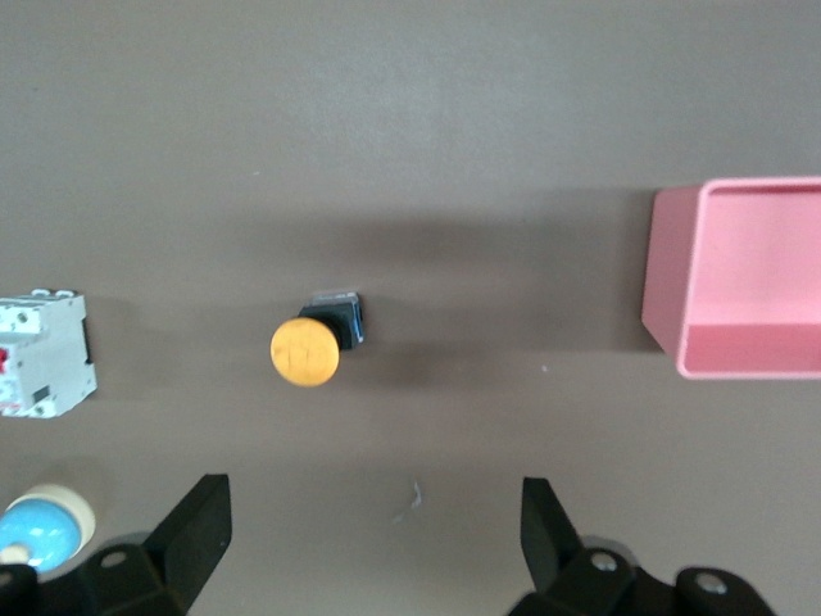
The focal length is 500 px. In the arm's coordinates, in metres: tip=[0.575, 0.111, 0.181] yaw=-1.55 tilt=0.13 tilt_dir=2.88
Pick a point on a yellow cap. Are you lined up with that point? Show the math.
Yellow cap: at (303, 343)
Spot straight below the gripper: (405, 328)
Gap right in the picture ≈ -0.053 m
Gap up in the picture ≈ 0.014 m, after correcting for the viewing angle (in raw pixels, the point is below the landing spot)
Picture right, in the arm's axes = (cos(yaw), sin(yaw)) = (cos(-1.55), sin(-1.55)) = (0.021, -1.000)
Picture up, in the arm's axes = (-sin(yaw), cos(yaw)) = (1.000, 0.021)
Move = gap right × picture right + gap up × picture up = -0.053 × (0.021, -1.000) + 0.014 × (1.000, 0.021) = (0.013, 0.053) m
New position = tip + move = (0.575, 0.111) + (0.013, 0.053) = (0.588, 0.164) m
Length of the move = √(0.013² + 0.053²) = 0.055 m
Lined up (within 0.02 m)? 0.055 ≥ 0.02, so no
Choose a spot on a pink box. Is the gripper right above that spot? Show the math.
Pink box: at (734, 259)
Spot straight below the gripper: (405, 328)
Gap right in the picture ≈ 0.221 m
Gap up in the picture ≈ 0.046 m
Picture right, in the arm's axes = (cos(yaw), sin(yaw)) = (cos(-1.55), sin(-1.55)) = (0.021, -1.000)
Picture up, in the arm's axes = (-sin(yaw), cos(yaw)) = (1.000, 0.021)
Move = gap right × picture right + gap up × picture up = 0.221 × (0.021, -1.000) + 0.046 × (1.000, 0.021) = (0.051, -0.220) m
New position = tip + move = (0.575, 0.111) + (0.051, -0.220) = (0.626, -0.109) m
Length of the move = √(0.051² + (-0.220)²) = 0.226 m
Lined up (within 0.02 m)? 0.226 ≥ 0.02, so no
